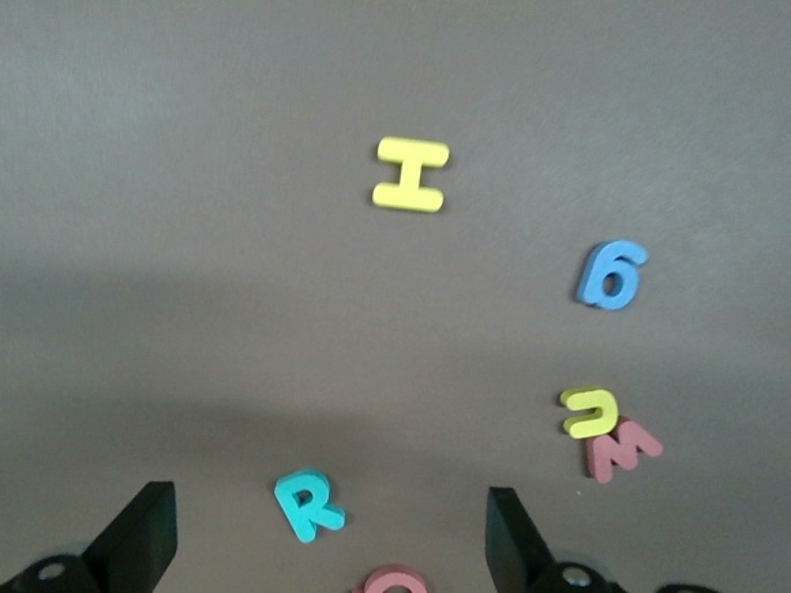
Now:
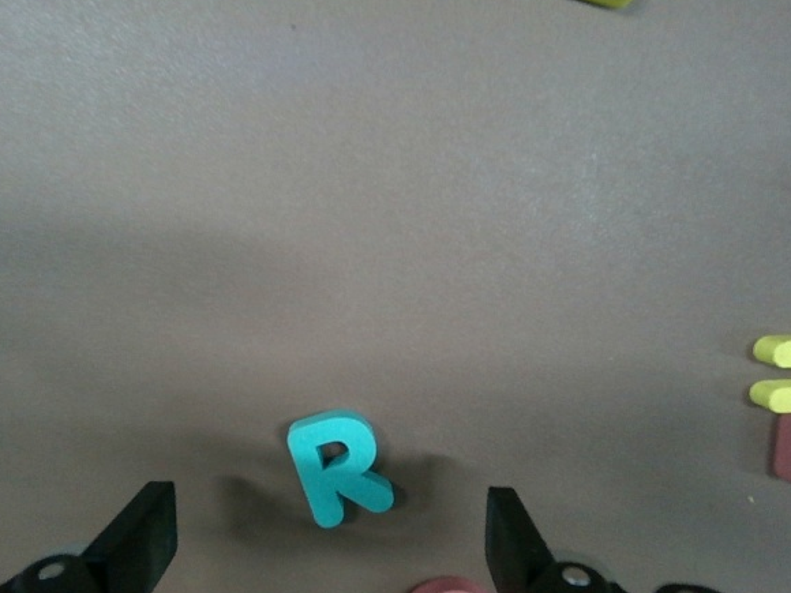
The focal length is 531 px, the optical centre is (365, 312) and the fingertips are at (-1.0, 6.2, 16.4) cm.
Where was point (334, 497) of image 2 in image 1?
[308, 524]
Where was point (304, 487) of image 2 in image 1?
[289, 519]
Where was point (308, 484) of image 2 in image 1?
[291, 517]
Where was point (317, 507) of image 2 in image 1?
[298, 531]
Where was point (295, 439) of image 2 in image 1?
[279, 491]
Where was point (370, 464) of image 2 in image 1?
[326, 501]
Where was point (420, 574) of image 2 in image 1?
[371, 565]
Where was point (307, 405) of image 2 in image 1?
[284, 466]
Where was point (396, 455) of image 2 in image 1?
[342, 492]
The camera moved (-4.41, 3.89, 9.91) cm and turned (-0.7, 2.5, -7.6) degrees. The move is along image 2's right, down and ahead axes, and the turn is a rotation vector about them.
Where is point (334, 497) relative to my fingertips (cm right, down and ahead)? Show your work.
Match in image 1: (308, 524)
Lens distortion: small
Corrected for the turn = (308, 524) rotated by (0.7, -2.5, 7.6) degrees = (258, 507)
Parallax in x = 258 - 334 = -76 px
Pixels from centre = 258 - 365 = -107 px
Depth = (focal length * move right - pixels from centre * move ahead) / parallax = (531 * (-4.41) - (-107) * 9.91) / (-76) = (-2341.71 - (-1060.37)) / (-76) = -1281.34 / (-76) = 16.9 cm
Right of the camera = (x - centre x) * depth / focal length = (334 - 365) * 16.9 / 531 = -1.0 cm
Down from the camera = (y - centre y) * depth / focal length = (497 - 312) * 16.9 / 531 = 5.9 cm
Offset = (right, down, depth) - fingertips = (-1.0, 5.9, 16.9) - (-1.0, 6.2, 16.4) = (0.0, -0.3, 0.5) cm
Would the fingertips close on that exact spot? yes
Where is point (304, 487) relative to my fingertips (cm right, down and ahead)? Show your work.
Match in image 1: (289, 519)
Lens distortion: small
Corrected for the turn = (289, 519) rotated by (0.7, -2.5, 7.6) degrees = (239, 500)
Parallax in x = 239 - 304 = -65 px
Pixels from centre = 239 - 365 = -126 px
Depth = (focal length * move right - pixels from centre * move ahead) / parallax = (531 * (-4.41) - (-126) * 9.91) / (-65) = (-2341.71 - (-1248.66)) / (-65) = -1093.05 / (-65) = 16.8 cm
Right of the camera = (x - centre x) * depth / focal length = (304 - 365) * 16.8 / 531 = -1.9 cm
Down from the camera = (y - centre y) * depth / focal length = (487 - 312) * 16.8 / 531 = 5.5 cm
Offset = (right, down, depth) - fingertips = (-1.9, 5.5, 16.8) - (-1.0, 6.2, 16.4) = (-0.9, -0.7, 0.4) cm
Would the fingertips close on that exact spot? yes
